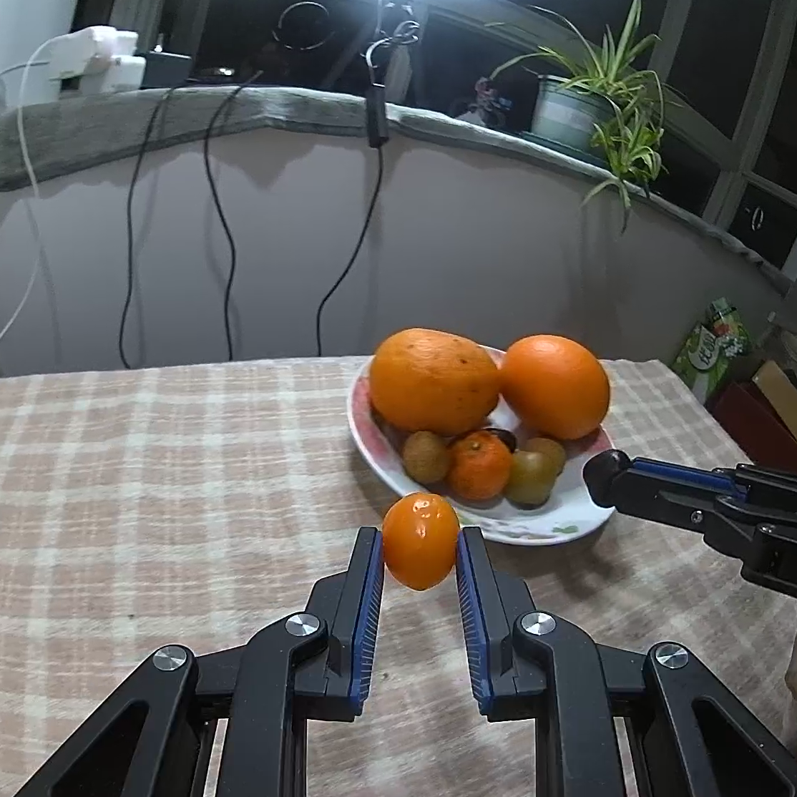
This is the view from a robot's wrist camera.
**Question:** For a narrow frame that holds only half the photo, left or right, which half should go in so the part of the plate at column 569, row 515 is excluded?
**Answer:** Left.

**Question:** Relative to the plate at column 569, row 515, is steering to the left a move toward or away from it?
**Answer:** Away from.

